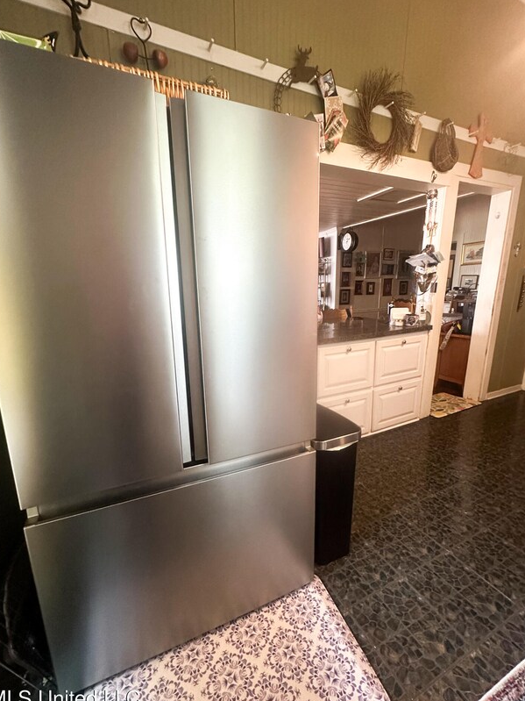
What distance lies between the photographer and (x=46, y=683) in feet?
3.24

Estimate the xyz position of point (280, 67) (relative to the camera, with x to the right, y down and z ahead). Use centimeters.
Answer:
(10, -156, 172)

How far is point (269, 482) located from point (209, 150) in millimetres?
1083

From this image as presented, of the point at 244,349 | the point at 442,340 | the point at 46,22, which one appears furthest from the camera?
the point at 442,340

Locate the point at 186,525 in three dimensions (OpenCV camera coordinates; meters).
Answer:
(-0.25, 0.59, 0.99)

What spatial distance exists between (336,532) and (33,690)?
1.21m

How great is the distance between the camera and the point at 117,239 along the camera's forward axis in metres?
0.80

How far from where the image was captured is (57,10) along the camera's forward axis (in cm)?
128

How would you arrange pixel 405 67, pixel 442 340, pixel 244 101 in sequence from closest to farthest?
pixel 244 101 < pixel 405 67 < pixel 442 340

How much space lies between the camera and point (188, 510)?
3.24 feet

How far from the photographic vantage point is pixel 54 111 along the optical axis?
0.71 metres

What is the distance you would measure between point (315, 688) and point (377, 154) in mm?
2747

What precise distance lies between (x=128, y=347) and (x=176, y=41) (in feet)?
5.16

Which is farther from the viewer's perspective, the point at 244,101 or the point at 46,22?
the point at 244,101

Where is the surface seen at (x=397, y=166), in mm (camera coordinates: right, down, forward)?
(973, -1320, 2201)

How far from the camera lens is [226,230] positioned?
0.90m

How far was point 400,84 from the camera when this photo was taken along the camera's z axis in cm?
207

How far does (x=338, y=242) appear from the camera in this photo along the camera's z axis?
5812 mm

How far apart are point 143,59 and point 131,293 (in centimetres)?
134

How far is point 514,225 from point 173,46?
3320 mm

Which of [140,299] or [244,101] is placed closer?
[140,299]

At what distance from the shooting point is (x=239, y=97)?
1.67 metres
